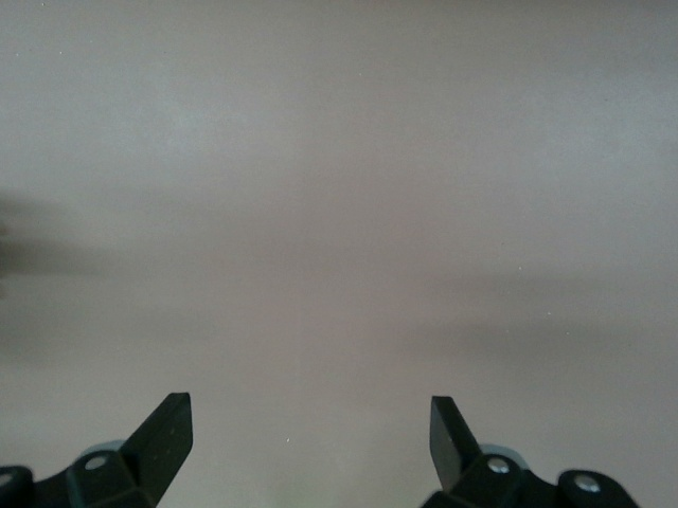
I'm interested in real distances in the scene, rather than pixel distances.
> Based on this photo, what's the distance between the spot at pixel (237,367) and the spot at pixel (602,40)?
0.66 m
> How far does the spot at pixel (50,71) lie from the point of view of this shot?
0.53 m
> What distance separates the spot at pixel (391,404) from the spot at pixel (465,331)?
0.16 m
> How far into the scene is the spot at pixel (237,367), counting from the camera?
0.61 m
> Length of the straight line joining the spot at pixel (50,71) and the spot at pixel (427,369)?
0.66 m
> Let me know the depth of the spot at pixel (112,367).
0.61 m
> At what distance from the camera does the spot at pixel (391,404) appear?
0.61 m
